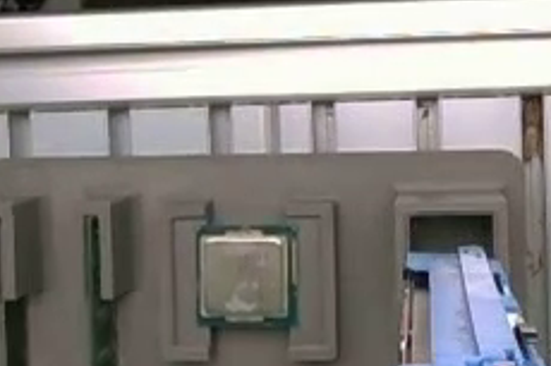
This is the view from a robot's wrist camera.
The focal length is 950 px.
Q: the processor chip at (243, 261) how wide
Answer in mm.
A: 34
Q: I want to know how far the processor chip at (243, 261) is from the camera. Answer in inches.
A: 13.6
